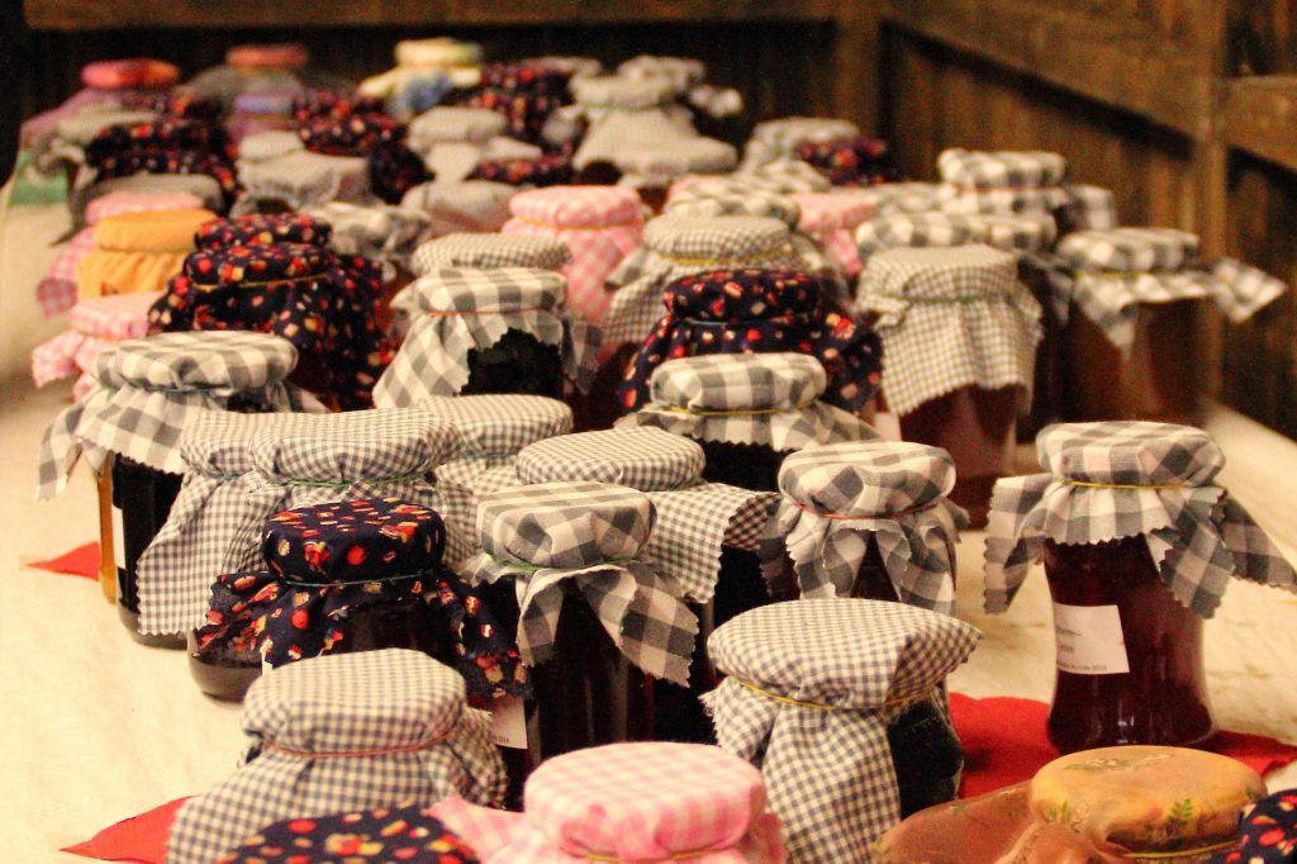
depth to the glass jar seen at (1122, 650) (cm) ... 108
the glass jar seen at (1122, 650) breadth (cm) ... 8
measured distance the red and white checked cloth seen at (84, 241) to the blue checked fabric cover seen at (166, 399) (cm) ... 53
